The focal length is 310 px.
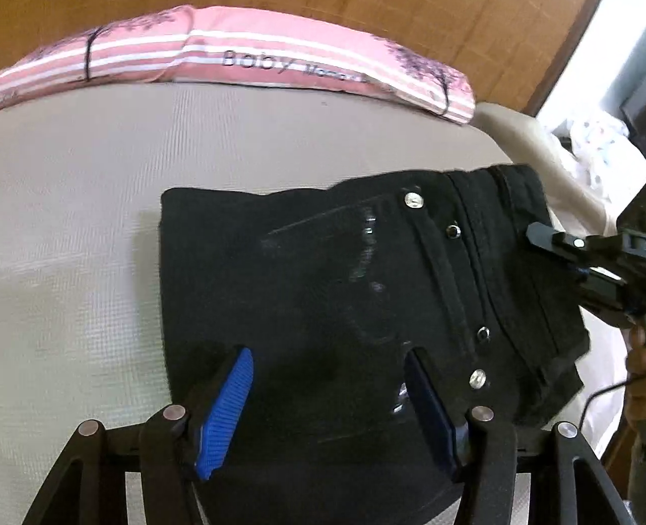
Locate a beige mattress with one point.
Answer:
(49,242)

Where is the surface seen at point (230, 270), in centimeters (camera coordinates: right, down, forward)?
(-4.3, 0.4, 14.0)

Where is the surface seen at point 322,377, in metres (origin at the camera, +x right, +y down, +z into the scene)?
(0.000, 0.050, 0.129)

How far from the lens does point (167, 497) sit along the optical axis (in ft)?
0.143

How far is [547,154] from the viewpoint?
0.602 meters

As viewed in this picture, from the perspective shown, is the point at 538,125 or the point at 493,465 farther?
the point at 538,125

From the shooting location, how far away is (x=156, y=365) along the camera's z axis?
156mm

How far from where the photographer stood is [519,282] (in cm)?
16.3

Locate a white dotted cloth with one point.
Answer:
(597, 146)

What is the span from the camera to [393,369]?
134 millimetres

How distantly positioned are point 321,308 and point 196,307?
0.189 ft

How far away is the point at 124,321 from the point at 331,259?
134 mm

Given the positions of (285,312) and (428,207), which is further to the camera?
(428,207)

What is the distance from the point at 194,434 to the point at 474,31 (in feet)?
2.690

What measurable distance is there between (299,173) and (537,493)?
29.9cm

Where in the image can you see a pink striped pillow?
[225,55]

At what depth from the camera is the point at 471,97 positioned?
521 mm

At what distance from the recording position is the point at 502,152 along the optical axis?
583 mm

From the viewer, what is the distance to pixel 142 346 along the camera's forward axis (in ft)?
0.522

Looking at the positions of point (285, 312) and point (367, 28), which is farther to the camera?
point (367, 28)
